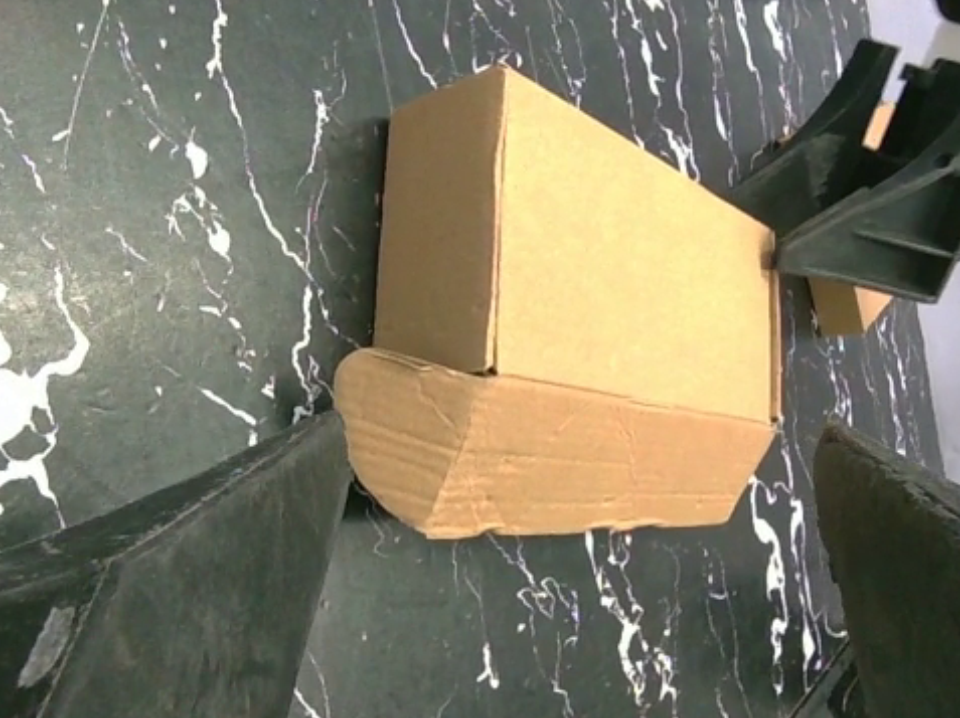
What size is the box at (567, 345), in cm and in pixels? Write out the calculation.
Real size ~ 13.6 cm
Edges: (527, 534), (614, 133)
Size in pixels = sqrt((614 - 527)**2 + (534 - 133)**2) = 410 px
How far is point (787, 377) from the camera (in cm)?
48.9
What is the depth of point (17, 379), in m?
0.17
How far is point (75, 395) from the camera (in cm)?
17.9
